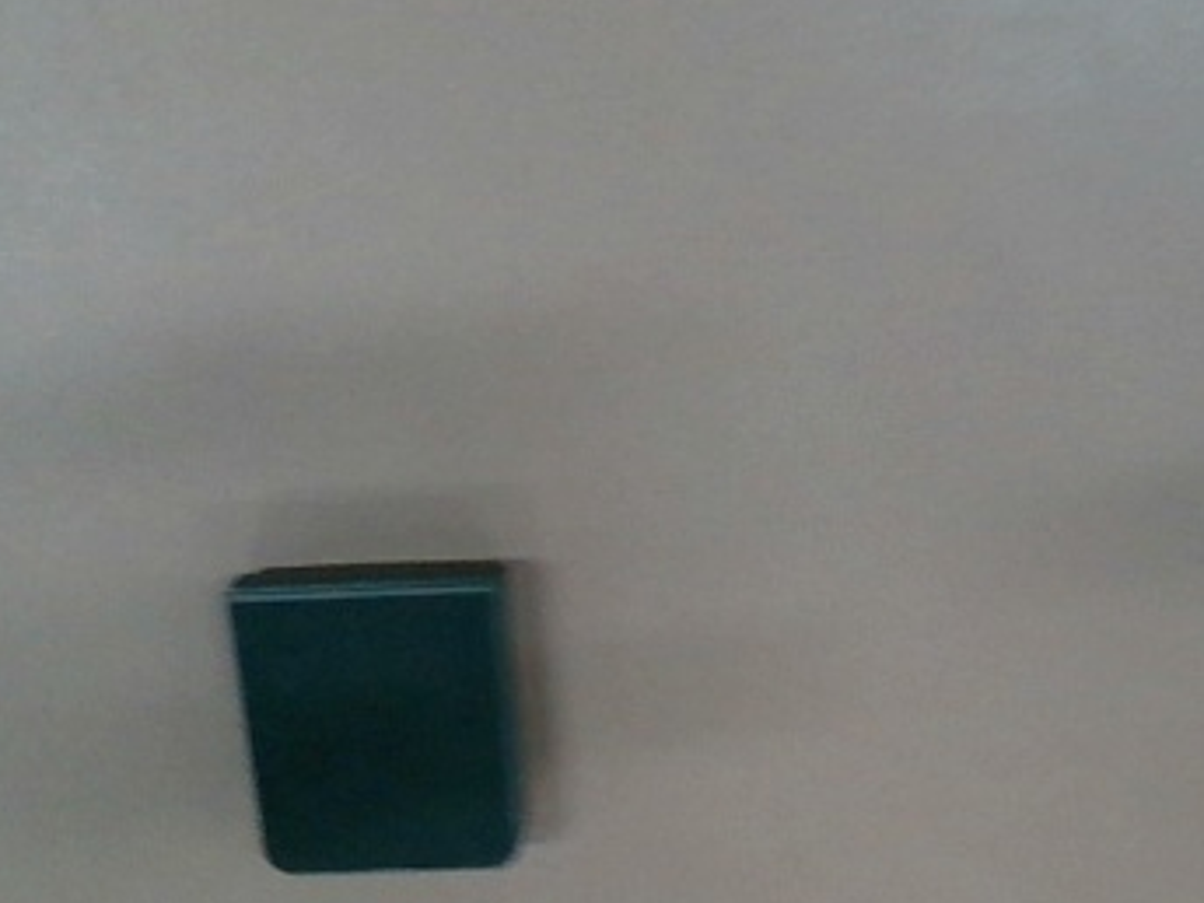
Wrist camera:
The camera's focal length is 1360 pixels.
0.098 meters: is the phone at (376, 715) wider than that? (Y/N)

N.

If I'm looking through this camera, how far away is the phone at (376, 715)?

13.8 inches.

